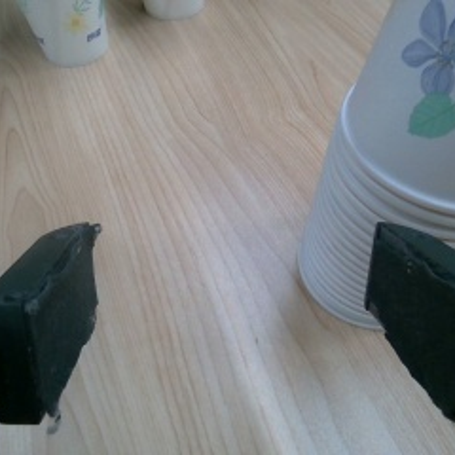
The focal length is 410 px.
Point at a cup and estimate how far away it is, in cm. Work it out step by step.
Pixel: (67, 21)
Endpoints: (35, 33), (107, 33)
Size in the image = 107 - 35 = 72 px
True size ~ 5.3 cm
Distance from the camera = focal length * true size / size in the image = 410 * 5.3 / 72 = 30.2 cm
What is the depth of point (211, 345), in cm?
19.6
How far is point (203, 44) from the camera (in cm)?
33.2
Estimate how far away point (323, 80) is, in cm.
30.0
